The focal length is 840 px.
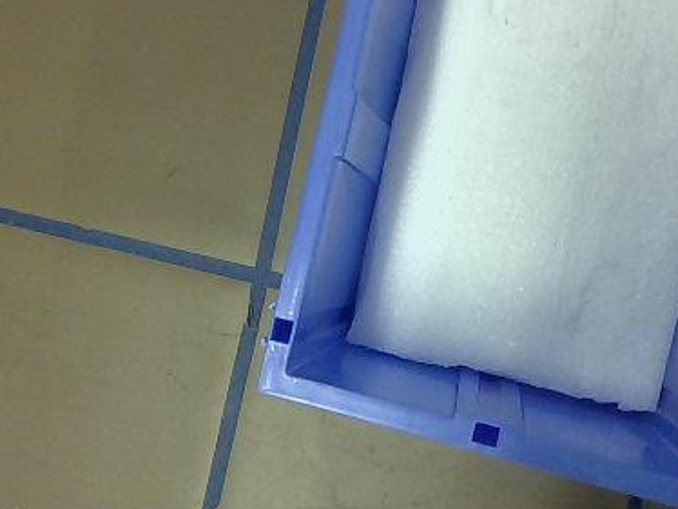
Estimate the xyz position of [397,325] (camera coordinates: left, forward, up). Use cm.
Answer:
(-3.3, 46.8, -3.9)

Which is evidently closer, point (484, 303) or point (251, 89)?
point (484, 303)

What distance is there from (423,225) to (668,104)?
5.67 inches

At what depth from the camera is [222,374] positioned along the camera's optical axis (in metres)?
0.519

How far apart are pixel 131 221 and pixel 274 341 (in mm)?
200

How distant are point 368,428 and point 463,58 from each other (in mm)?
222

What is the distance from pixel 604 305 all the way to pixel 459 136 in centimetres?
12.0

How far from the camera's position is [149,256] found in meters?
0.528

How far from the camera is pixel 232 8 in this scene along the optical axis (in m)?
0.520

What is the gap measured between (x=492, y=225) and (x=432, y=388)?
0.341 feet

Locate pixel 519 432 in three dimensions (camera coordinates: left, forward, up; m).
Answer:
(-0.075, 0.354, -0.074)

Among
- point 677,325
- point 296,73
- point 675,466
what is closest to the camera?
point 675,466

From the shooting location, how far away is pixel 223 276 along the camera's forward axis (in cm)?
51.9

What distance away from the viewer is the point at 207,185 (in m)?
0.522

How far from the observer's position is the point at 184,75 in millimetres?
525

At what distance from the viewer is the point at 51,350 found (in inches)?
21.19

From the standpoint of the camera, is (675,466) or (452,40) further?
(452,40)

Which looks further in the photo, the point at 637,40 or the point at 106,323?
the point at 106,323

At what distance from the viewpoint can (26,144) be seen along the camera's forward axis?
0.542 metres

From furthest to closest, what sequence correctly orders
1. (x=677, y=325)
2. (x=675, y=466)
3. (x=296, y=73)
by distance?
(x=296, y=73) → (x=677, y=325) → (x=675, y=466)

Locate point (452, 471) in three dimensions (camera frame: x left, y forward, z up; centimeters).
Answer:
(-6.6, 49.5, -12.7)

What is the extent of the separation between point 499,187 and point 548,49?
0.079m

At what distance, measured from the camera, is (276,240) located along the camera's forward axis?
1.686ft
